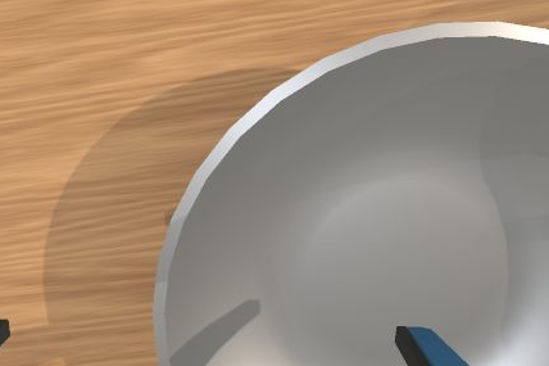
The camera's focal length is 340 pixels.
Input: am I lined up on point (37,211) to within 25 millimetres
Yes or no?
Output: no
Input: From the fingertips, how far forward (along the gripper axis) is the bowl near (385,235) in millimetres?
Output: 28 millimetres
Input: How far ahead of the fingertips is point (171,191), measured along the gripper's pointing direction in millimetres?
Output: 32 millimetres
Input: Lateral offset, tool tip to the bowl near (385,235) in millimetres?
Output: 54 millimetres to the right
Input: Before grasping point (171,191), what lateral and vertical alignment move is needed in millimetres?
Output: 14 millimetres to the left, 25 millimetres up
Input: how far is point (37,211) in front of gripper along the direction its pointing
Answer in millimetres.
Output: 31 millimetres
